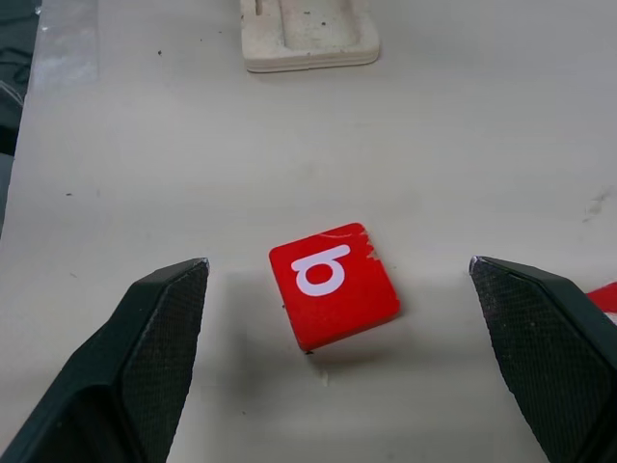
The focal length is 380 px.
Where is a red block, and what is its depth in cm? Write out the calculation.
Pixel: (337, 289)
Opposite edges: (316, 234), (353, 334)
Span in the image = sqrt((353 - 316)**2 + (334 - 234)**2) = 107 px
Actual span ~ 3.0 cm
Depth = focal length * actual span / span in the image = 380 * 3.0 / 107 = 10.7 cm
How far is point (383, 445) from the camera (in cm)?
9.3
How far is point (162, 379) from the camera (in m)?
0.070
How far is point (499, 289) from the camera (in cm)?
8.7
